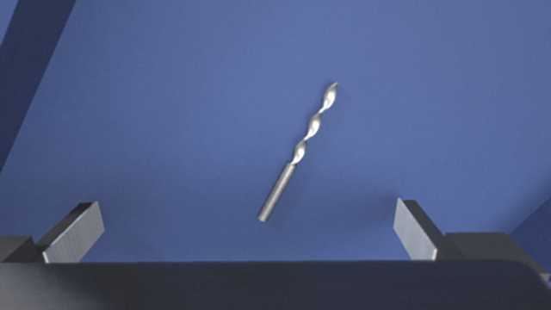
The remaining forward travel before the fingers are even with point (408, 10) is 0.5 centimetres.
In the plane perpendicular to the gripper's axis, the tool must move to align with the tray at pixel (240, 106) by 0.2 centimetres left and 3.9 centimetres up.
In the wrist view, the vertical jog that puts the tool tip in line with the drill bit is 2.3 centimetres up.
